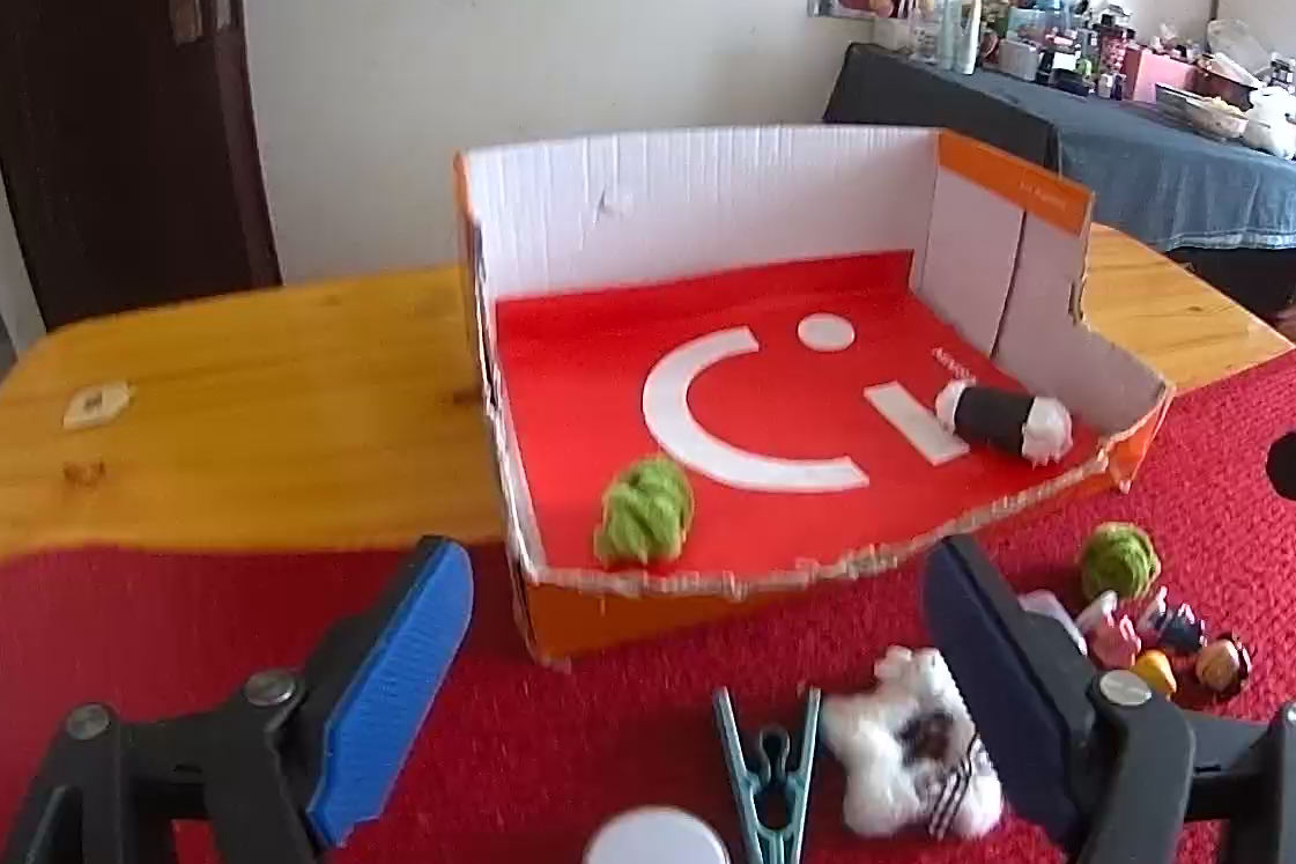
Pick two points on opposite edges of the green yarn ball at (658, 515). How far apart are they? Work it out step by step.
True span: about 3.1 cm
Endpoints: (601, 501), (691, 523)
Apparent span = sqrt((691 - 601)^2 + (523 - 501)^2) = 93 px
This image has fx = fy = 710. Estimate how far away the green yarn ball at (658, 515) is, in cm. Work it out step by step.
Distance = focal length * true span / apparent span = 710 * 3.1 / 93 = 23.7 cm
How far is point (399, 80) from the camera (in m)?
1.218
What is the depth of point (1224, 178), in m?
0.957
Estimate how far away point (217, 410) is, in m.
0.323
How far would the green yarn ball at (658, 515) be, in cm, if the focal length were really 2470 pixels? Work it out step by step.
Distance = focal length * true span / apparent span = 2470 * 3.1 / 93 = 82.3 cm
